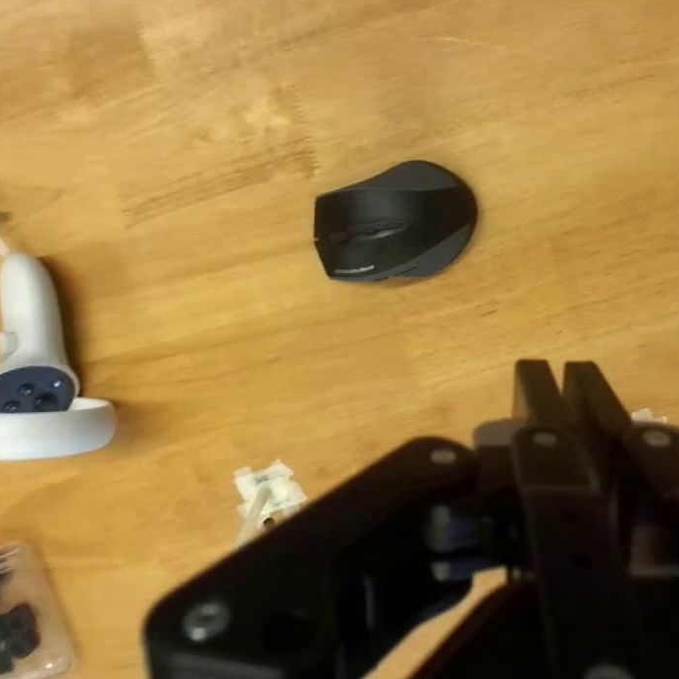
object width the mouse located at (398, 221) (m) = 0.07
